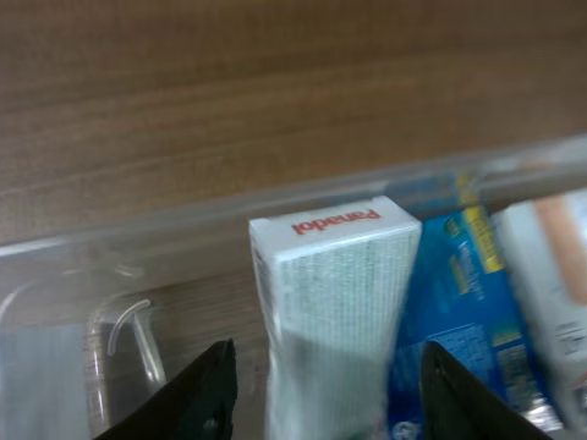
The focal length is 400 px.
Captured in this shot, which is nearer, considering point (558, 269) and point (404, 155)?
point (558, 269)

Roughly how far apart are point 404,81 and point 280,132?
8.9cm

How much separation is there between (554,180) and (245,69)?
20.9cm

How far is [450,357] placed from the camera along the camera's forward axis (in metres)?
0.08

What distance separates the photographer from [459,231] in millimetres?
191

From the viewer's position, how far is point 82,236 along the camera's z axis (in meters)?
0.22

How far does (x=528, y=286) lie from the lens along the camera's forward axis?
0.18 meters

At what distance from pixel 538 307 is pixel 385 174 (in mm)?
110

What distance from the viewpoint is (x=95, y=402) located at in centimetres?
20.4

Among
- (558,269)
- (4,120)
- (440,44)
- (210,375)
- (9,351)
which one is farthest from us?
(440,44)

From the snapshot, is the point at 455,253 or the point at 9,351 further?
the point at 9,351

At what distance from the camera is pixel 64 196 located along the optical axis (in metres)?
0.23

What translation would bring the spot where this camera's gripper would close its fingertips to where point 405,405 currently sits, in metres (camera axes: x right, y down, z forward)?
(0.041, 0.048, 0.075)

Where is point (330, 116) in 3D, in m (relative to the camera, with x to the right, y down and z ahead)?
(0.024, -0.064, 0.245)

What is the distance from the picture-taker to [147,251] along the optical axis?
8.76 inches

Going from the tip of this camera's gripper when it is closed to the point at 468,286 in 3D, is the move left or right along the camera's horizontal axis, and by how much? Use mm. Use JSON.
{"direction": "right", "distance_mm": 75}

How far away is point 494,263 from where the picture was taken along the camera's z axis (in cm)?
18.5

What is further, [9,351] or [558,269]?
[9,351]

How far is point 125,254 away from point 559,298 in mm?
220

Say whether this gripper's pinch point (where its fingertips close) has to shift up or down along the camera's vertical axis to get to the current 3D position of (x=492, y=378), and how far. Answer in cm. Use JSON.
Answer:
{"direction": "down", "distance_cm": 3.8}

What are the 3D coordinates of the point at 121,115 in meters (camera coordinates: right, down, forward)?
(-0.099, -0.061, 0.241)

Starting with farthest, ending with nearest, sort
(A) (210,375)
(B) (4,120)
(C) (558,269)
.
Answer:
(B) (4,120) > (C) (558,269) > (A) (210,375)

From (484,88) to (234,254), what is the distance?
0.639 feet

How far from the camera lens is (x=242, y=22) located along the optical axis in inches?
10.18

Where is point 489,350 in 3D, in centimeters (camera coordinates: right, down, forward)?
(9.0, 6.0, 17.4)

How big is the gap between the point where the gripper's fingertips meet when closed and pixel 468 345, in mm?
110

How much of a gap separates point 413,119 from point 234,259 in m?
0.14
